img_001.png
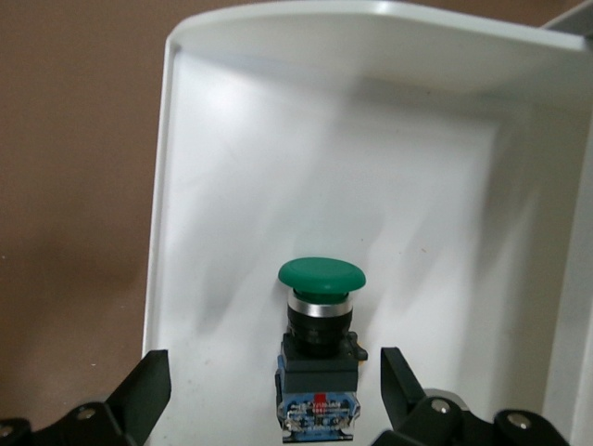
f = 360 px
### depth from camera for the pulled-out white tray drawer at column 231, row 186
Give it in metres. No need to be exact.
approximately 0.17 m

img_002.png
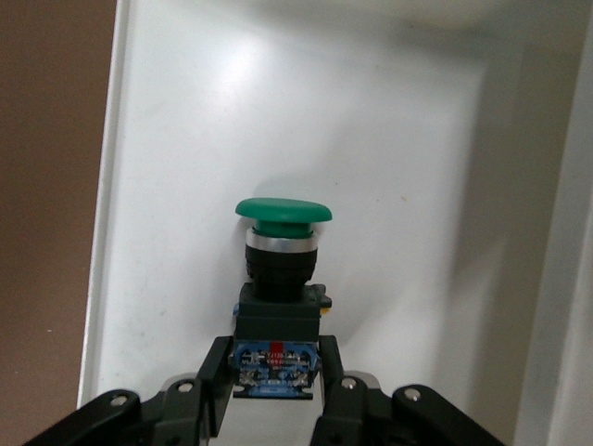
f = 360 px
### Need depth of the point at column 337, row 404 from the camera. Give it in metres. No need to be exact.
approximately 0.10 m

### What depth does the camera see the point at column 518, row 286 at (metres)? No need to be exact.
approximately 0.18 m

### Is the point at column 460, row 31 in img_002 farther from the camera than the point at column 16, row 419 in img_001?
yes

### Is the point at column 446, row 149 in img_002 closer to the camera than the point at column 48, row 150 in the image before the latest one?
yes

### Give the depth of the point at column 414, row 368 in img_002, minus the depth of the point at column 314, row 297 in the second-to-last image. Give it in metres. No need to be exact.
0.03 m

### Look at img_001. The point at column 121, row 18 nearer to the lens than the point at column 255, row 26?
no

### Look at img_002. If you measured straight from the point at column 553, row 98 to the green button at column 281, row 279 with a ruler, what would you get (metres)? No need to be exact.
approximately 0.16 m

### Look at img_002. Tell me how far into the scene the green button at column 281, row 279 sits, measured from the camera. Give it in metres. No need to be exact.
approximately 0.13 m

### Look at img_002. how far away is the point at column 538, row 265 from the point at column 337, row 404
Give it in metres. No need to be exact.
approximately 0.13 m

